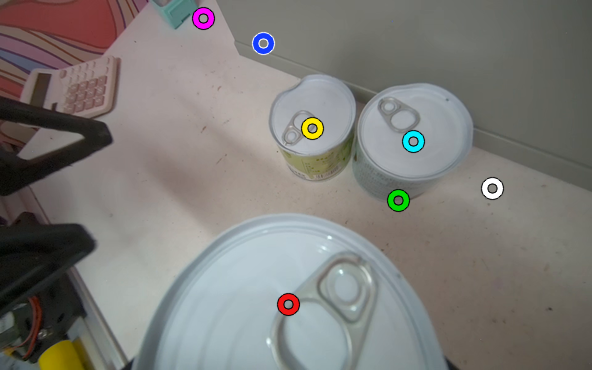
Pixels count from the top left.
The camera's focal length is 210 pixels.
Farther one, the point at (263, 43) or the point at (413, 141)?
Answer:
Ranking the point at (263, 43) and the point at (413, 141) by depth, the farther comes out as the point at (263, 43).
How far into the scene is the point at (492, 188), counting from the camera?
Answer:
Along the camera's viewing axis, the point at (492, 188) is 18.0cm out.
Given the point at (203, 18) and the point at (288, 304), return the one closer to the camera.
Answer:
Comparing how far the point at (203, 18) and the point at (288, 304) are from the camera, the nearer is the point at (288, 304).
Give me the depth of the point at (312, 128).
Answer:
Looking through the camera, the point at (312, 128) is about 17.3cm away.
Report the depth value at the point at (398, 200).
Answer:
In this image, the depth of the point at (398, 200) is roughly 18.8cm.
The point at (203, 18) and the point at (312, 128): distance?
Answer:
The straight-line distance between the point at (203, 18) and the point at (312, 128) is 33.8cm.
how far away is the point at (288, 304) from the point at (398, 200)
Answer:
distance from the point at (398, 200) to the point at (288, 304) is roughly 15.1cm
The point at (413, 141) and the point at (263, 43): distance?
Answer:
A string stretched from the point at (413, 141) to the point at (263, 43) would measure 21.2cm.
